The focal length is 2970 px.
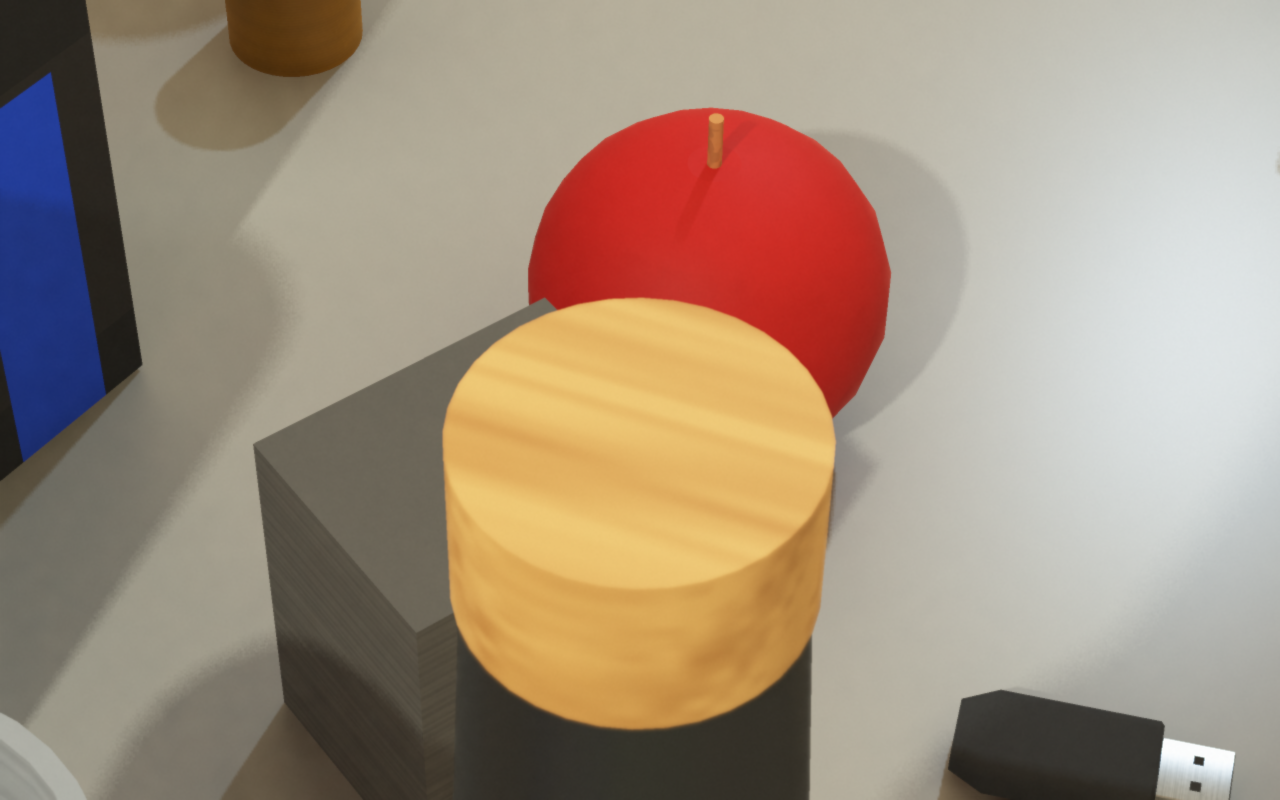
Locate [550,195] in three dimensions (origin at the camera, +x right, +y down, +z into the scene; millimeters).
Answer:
(-18, -40, 582)

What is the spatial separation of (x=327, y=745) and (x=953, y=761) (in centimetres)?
10.2

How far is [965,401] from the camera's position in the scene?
0.546m

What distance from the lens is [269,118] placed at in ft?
1.957

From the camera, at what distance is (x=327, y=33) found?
0.600 meters

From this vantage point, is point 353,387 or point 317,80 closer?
point 353,387

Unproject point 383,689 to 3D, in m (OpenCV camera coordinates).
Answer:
(-0.039, 0.044, 0.449)

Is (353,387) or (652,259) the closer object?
(652,259)

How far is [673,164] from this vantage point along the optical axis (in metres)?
0.503

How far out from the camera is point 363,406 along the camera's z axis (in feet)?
1.494

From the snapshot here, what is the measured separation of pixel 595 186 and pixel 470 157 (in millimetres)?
88

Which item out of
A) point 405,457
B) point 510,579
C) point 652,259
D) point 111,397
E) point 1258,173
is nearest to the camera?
point 510,579

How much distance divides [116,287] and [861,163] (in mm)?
152

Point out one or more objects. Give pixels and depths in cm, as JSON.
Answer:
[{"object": "USB stick", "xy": [1078, 753], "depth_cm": 48.1}]

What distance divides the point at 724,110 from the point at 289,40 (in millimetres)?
118

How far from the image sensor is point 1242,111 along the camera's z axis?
60.2 cm

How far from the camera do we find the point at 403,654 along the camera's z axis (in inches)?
17.10

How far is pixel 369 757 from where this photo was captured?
47.0 centimetres
